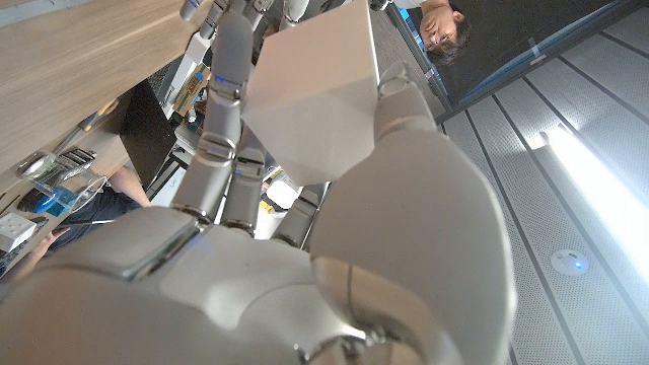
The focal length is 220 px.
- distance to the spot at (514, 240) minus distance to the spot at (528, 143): -226 millimetres
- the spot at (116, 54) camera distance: 401 millimetres
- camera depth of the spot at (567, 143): 1178 millimetres
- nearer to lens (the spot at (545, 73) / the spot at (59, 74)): The spot at (59, 74)
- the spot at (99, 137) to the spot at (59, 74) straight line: 480 millimetres
